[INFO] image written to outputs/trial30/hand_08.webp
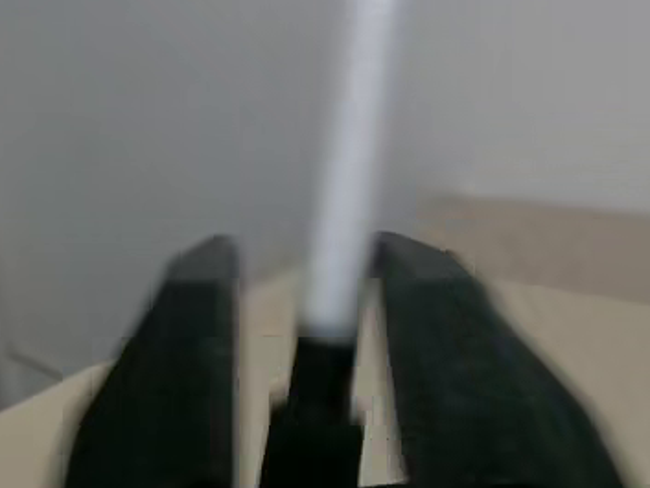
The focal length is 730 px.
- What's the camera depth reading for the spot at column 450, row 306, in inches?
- 3.2 inches
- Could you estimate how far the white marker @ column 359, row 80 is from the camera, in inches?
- 3.7 inches
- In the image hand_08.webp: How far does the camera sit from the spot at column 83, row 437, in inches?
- 2.6 inches
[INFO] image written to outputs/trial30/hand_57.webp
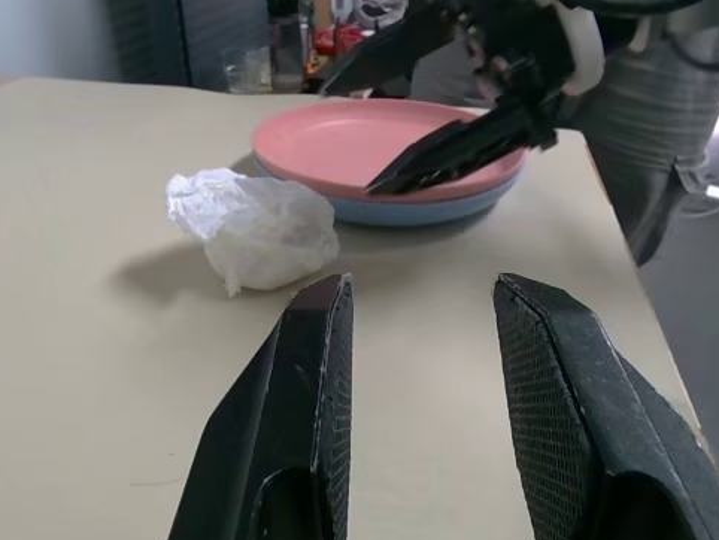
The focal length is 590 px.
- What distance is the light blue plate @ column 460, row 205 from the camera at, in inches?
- 13.9 inches
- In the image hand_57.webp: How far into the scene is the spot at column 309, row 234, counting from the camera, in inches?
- 11.7 inches
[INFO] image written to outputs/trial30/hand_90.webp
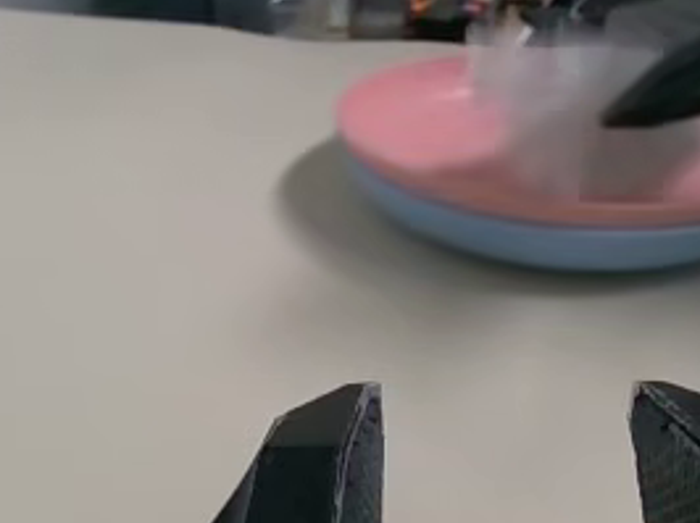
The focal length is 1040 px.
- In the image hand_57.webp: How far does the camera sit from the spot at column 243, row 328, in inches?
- 10.9 inches
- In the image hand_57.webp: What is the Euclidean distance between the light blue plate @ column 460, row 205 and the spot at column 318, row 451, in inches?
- 12.0 inches
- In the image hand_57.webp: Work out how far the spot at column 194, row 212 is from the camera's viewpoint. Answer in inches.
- 11.0 inches
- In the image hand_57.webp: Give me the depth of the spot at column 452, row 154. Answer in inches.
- 11.6 inches
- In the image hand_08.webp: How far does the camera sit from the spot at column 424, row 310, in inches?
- 3.2 inches
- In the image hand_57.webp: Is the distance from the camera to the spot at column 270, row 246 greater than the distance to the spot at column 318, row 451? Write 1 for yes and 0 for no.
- 1
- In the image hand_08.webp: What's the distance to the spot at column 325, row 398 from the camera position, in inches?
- 3.5 inches
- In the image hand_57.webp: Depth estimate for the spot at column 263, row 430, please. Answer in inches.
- 2.5 inches
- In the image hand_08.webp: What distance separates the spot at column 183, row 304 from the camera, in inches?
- 3.2 inches
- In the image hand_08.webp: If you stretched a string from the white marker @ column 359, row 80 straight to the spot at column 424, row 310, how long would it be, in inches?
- 1.3 inches
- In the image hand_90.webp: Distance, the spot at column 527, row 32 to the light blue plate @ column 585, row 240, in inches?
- 3.2 inches
